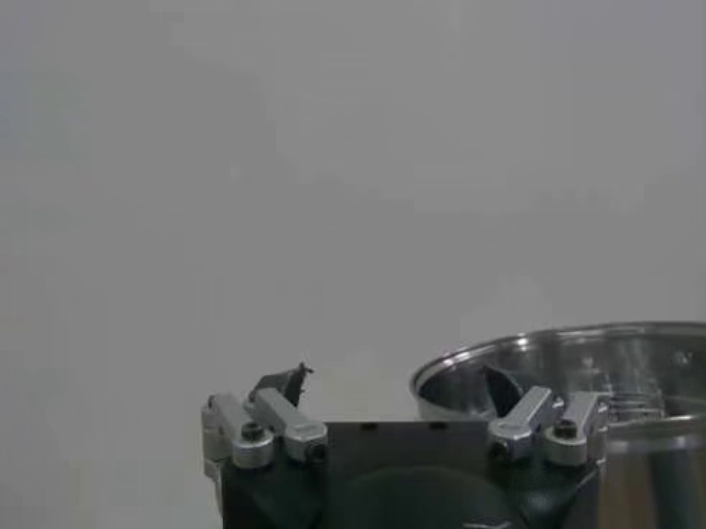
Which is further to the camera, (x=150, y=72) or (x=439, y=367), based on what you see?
(x=150, y=72)

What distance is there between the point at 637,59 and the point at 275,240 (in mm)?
598

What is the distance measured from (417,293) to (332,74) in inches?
12.79

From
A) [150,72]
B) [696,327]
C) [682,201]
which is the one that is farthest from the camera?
[682,201]

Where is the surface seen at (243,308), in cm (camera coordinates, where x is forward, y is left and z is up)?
(65.2, 14.9, -6.0)

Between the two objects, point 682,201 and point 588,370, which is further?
point 682,201

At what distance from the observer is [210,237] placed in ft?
2.104

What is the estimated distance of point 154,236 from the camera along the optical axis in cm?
63.4

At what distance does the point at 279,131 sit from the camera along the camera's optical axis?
64.2 cm

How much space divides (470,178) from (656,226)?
0.304 meters

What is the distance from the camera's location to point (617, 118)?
68.8 cm

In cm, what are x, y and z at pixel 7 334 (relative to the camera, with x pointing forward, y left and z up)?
(62.4, 44.7, -9.0)

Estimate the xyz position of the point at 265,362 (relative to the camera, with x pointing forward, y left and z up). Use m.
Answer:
(0.661, 0.121, -0.137)

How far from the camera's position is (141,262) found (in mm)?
634

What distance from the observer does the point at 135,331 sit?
64.0cm

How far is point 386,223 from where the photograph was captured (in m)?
0.664

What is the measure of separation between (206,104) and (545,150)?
0.479 m

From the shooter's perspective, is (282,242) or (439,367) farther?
(282,242)

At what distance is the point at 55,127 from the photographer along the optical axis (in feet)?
2.010

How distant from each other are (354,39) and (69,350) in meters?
0.563

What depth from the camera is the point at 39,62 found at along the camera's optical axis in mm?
605

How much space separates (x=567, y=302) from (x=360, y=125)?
40.0 centimetres

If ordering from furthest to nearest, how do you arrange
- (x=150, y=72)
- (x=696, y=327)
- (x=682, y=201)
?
1. (x=682, y=201)
2. (x=150, y=72)
3. (x=696, y=327)
